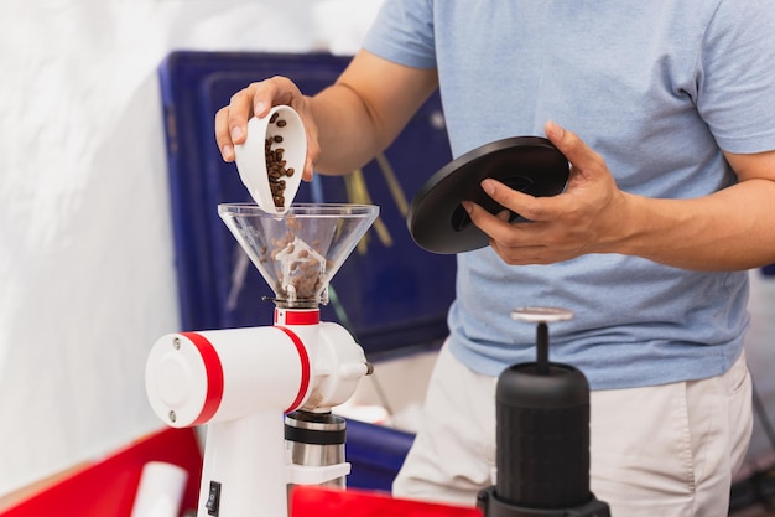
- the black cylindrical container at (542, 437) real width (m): 0.09
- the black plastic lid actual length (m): 0.18
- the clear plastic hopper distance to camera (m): 1.90
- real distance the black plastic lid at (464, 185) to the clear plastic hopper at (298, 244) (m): 0.28
